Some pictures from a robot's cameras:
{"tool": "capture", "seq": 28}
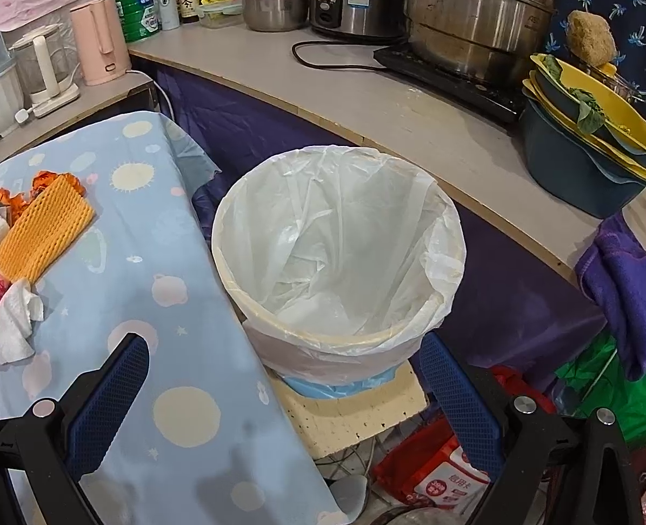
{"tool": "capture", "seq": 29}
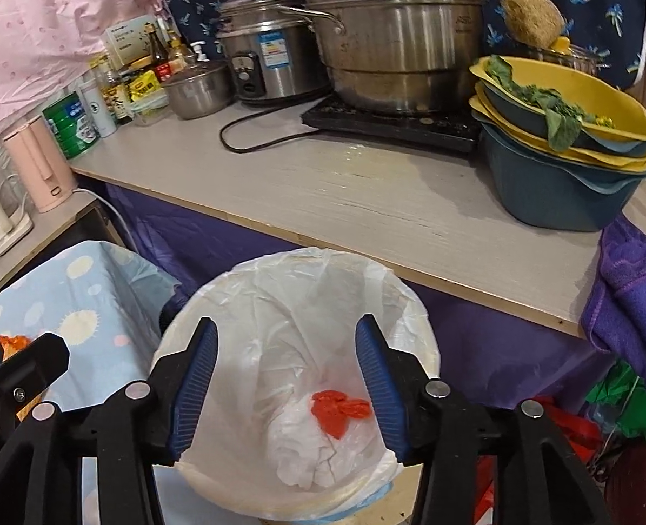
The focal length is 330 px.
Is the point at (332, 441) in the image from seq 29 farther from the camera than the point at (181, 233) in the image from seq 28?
Yes
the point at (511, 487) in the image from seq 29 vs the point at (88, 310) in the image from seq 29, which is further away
The point at (88, 310) in the image from seq 29
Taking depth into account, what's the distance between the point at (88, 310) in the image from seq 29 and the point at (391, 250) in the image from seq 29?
38.2 cm
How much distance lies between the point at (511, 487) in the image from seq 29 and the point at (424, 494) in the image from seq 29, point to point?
2.5 cm
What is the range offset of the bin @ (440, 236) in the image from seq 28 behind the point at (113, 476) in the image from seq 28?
13.6 cm
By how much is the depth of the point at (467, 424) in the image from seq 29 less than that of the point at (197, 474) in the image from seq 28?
13.3 cm
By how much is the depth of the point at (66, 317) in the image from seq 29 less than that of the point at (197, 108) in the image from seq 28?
40.3 cm
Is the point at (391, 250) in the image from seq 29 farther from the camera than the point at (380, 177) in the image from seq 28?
No
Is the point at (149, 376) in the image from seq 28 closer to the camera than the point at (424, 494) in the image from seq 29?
No
